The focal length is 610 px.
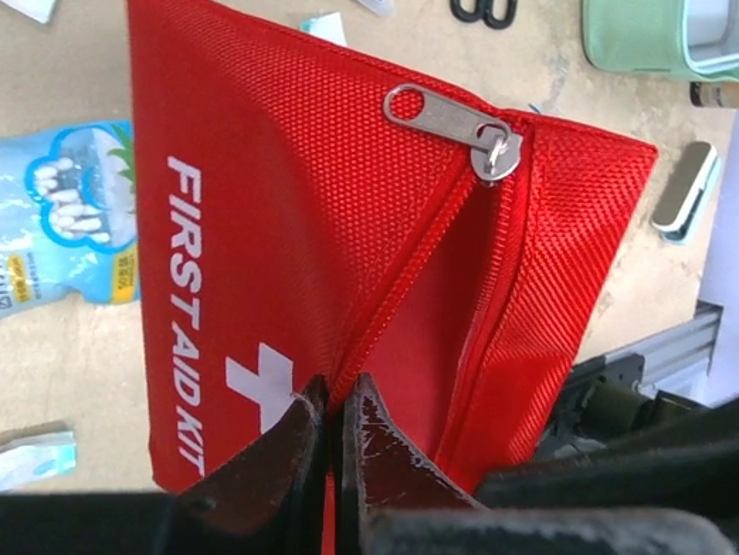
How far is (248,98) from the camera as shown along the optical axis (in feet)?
0.44

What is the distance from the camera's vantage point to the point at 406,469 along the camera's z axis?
3.46 inches

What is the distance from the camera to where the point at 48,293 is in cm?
28.1

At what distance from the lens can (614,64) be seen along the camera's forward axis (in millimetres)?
495

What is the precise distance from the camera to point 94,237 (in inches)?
11.32

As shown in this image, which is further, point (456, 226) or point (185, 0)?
point (185, 0)

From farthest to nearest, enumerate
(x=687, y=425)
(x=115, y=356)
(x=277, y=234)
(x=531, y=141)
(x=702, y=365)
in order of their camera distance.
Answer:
1. (x=702, y=365)
2. (x=115, y=356)
3. (x=687, y=425)
4. (x=277, y=234)
5. (x=531, y=141)

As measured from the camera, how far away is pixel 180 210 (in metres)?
0.17

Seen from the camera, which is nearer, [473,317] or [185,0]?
[473,317]

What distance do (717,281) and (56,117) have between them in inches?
31.45

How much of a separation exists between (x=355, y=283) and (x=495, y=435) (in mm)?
53

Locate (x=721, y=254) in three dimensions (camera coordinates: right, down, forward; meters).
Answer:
(0.460, -0.030, 0.787)

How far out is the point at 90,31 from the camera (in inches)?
11.03

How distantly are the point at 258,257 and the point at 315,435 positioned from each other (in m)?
0.06

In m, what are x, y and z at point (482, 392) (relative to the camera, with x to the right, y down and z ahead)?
(0.025, 0.025, 0.133)

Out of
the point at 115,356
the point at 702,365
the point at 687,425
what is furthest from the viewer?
the point at 702,365

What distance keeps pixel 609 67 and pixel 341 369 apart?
468 mm

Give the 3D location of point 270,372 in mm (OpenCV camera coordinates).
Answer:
(-26, 25, 161)

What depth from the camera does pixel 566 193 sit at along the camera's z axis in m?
0.11

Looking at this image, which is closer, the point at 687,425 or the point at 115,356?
the point at 687,425

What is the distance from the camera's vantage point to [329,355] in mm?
131

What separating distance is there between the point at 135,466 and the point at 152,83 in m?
0.26
